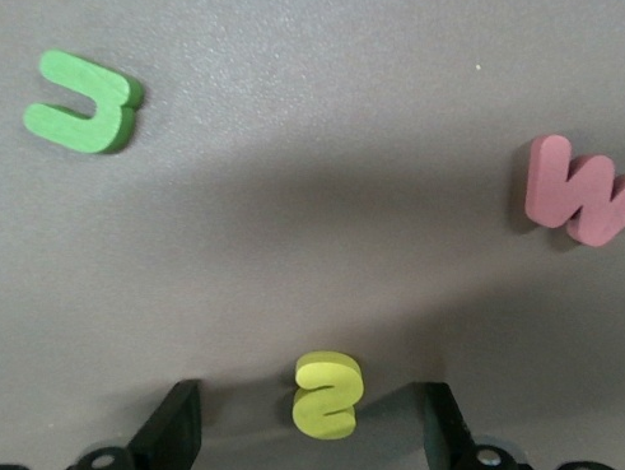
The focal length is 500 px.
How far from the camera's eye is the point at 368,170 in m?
0.138

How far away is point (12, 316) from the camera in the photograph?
0.151m

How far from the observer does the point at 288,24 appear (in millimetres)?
131

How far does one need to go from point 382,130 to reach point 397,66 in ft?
0.058

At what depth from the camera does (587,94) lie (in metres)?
0.132

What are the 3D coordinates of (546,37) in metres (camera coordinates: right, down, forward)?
(0.064, -0.054, 0.129)

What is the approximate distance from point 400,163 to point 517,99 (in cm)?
3.7

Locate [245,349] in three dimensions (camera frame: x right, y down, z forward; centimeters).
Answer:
(-2.0, 3.4, 15.0)

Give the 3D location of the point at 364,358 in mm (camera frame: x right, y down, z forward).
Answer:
(16, 37, 150)

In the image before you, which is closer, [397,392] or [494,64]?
[494,64]

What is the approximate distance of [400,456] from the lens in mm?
156

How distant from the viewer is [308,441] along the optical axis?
0.156 metres

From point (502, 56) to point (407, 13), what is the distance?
0.029 m

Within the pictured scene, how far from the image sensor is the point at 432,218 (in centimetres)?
14.0

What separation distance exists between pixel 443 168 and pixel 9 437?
155mm

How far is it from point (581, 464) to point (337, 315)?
0.071 m

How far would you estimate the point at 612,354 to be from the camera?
0.147m

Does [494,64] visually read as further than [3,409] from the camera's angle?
No

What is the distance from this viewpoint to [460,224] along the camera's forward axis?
0.140 meters

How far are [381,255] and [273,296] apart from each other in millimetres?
34

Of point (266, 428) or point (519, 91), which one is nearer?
point (519, 91)
